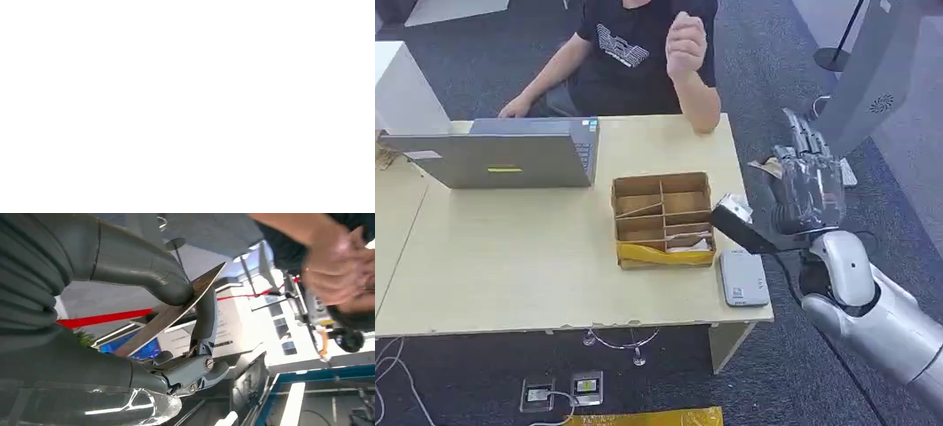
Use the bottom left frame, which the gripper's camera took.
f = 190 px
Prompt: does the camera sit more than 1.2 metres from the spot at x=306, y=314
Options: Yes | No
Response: Yes

